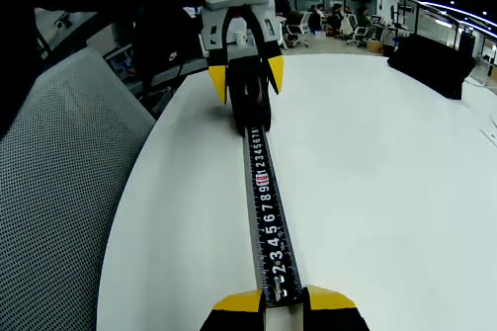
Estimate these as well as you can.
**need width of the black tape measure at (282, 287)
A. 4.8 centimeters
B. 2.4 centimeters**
B

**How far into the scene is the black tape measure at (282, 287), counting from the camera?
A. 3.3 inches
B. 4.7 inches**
B

